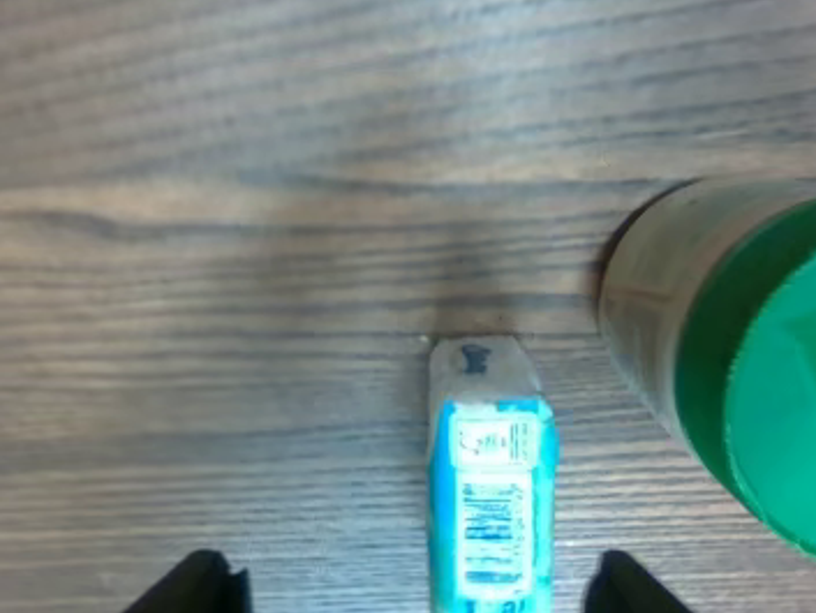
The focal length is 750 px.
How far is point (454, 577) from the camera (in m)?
0.173
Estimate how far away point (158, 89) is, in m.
0.196
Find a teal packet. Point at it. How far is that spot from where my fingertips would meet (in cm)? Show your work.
Where the fingertips would meet: at (383, 594), depth ≈ 9.5 cm
Teal packet: at (493, 438), depth ≈ 16.3 cm
Ahead = object depth - fingertip depth = 16.3 - 9.5 = 6.8 cm
Right of the fingertips ≈ 2.3 cm
Down from the fingertips ≈ -1.0 cm
Straight-line distance = √(ahead² + right² + down²) = √(6.8² + 2.3² + (-1.0)²) = 7.2 cm
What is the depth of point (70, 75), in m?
0.195
